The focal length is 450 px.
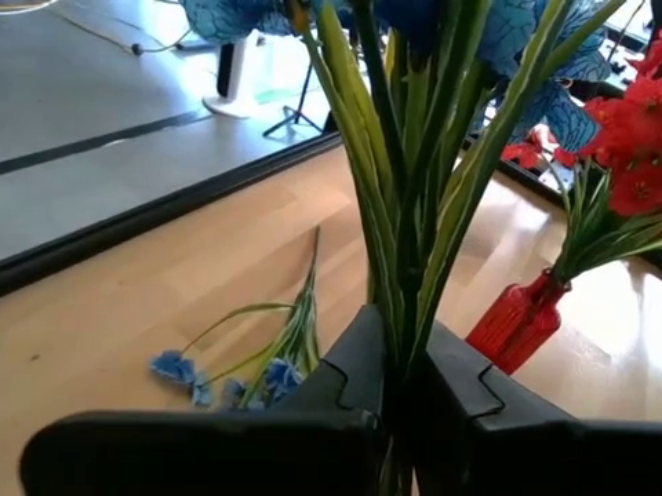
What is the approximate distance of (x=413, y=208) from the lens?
0.086 metres

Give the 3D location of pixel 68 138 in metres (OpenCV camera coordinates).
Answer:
(-1.063, -0.443, 1.828)

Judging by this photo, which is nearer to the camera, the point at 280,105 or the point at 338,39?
the point at 338,39

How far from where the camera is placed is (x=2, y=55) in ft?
6.949

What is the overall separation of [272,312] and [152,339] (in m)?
0.110

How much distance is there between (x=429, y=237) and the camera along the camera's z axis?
8.7 cm

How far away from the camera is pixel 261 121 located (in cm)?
247.7

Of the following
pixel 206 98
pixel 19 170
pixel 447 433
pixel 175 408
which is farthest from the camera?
pixel 206 98

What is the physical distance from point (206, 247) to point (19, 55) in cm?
236.0

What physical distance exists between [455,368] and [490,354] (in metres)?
0.401

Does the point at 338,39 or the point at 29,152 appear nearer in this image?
the point at 338,39

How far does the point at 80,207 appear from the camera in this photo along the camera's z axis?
1.577 meters

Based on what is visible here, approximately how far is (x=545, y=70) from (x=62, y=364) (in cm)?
37.1

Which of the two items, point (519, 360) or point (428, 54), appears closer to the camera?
point (428, 54)

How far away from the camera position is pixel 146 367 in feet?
1.166

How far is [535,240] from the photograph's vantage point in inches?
26.60

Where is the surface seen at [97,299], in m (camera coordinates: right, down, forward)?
(-0.200, 0.045, 0.386)

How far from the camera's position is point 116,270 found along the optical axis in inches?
16.26

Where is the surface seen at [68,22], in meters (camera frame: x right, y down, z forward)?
(-1.497, -1.285, 2.574)

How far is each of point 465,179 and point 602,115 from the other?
0.248m

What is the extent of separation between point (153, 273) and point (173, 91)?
2.243 m

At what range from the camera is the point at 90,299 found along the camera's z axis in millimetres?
384

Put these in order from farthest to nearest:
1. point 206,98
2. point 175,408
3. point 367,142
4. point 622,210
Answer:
point 206,98 → point 175,408 → point 622,210 → point 367,142
